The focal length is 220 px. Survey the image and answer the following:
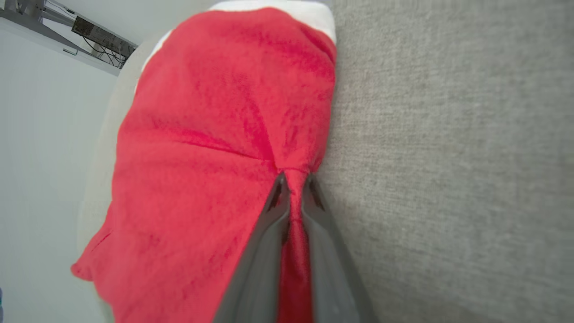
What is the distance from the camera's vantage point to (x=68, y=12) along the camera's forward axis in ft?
2.692

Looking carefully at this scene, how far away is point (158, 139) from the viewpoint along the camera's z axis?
0.407 ft

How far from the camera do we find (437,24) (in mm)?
93

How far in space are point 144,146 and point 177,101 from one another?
34 millimetres

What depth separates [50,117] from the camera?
698 millimetres

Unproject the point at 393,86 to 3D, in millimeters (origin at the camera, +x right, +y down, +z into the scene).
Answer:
(47, -32, 96)

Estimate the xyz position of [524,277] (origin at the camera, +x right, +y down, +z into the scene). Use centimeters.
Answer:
(7.0, 3.4, 6.0)

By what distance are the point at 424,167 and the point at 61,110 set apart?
105.4 cm

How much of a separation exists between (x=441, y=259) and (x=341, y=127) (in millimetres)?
64

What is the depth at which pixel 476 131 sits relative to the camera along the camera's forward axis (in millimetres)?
76

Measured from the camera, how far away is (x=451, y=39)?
0.289ft

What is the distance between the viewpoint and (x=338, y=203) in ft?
0.318

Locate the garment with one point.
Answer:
(210, 148)

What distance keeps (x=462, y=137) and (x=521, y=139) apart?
0.053 feet

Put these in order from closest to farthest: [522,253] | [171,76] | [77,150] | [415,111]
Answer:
[522,253] < [415,111] < [171,76] < [77,150]

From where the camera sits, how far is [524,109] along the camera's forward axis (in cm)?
7.0

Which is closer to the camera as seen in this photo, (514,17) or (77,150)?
(514,17)

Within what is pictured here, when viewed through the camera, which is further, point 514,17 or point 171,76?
point 171,76
